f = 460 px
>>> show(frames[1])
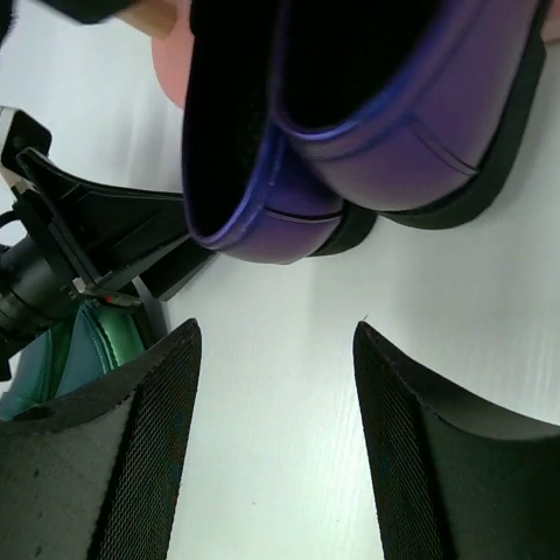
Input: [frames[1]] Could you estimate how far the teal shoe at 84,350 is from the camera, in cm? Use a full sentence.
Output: The teal shoe at 84,350 has a depth from the camera of 35.6 centimetres.
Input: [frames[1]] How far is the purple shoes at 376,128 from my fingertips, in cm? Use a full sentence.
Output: Distance from the claw tips to the purple shoes at 376,128 is estimated at 7.1 centimetres.
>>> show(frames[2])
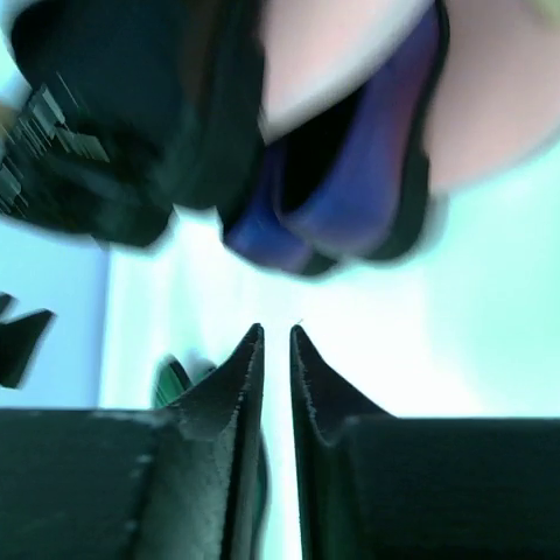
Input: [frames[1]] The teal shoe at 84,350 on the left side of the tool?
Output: yep
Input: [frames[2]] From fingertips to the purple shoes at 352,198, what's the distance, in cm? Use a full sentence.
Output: Measured at the fingertips, my distance to the purple shoes at 352,198 is 16.9 centimetres.
